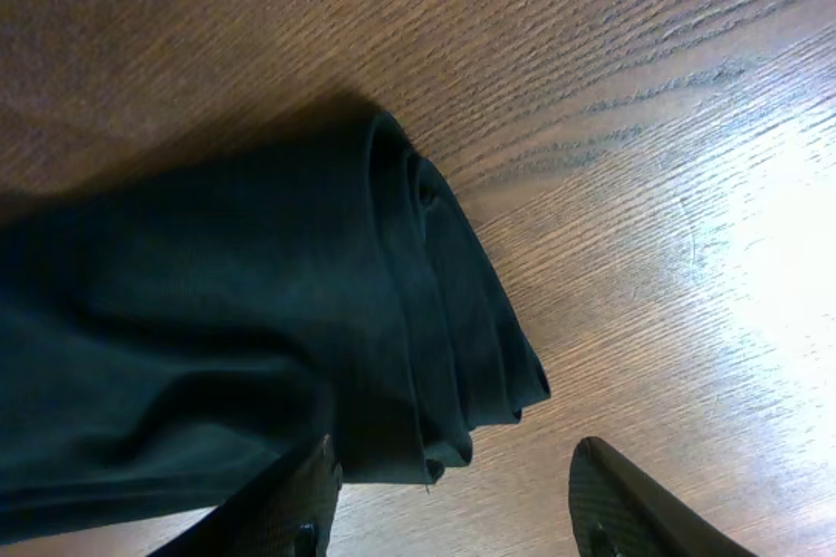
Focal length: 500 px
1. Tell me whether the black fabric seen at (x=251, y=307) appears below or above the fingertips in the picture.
In the picture, the black fabric seen at (x=251, y=307) is above the fingertips.
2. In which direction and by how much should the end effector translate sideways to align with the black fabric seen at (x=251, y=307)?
It's 71 millimeters left.
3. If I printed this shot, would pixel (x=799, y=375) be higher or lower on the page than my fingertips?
Pixel (x=799, y=375) is higher in the shot.
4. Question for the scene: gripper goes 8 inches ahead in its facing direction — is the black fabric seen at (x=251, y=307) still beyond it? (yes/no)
No
